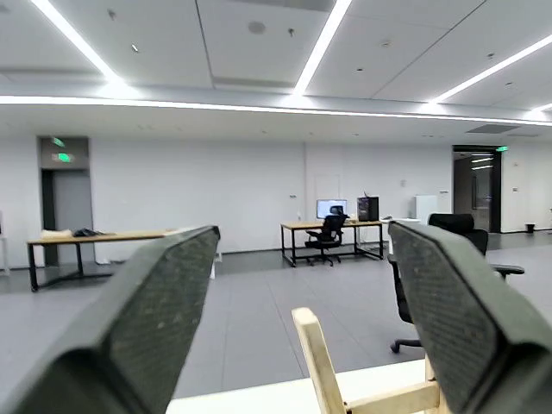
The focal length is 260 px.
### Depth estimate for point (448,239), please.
69 mm

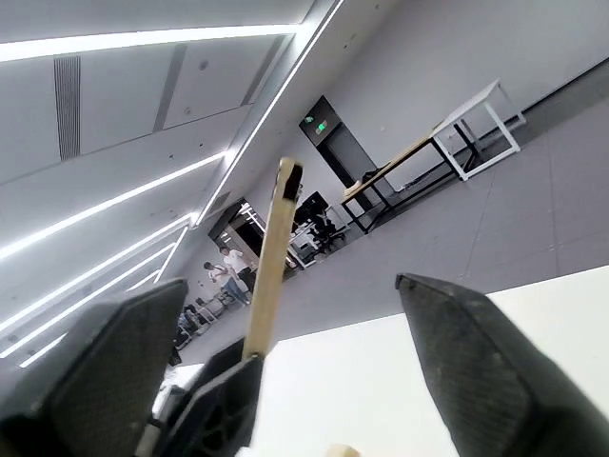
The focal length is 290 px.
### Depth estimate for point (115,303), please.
72 mm

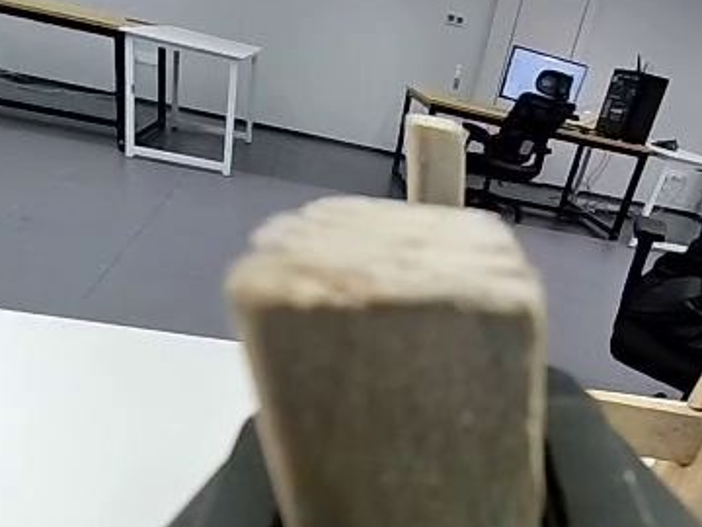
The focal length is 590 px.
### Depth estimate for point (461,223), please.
68 mm

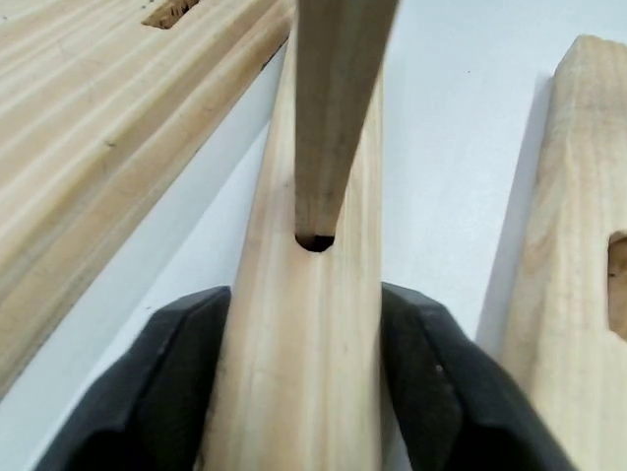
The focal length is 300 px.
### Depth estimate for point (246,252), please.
90 mm

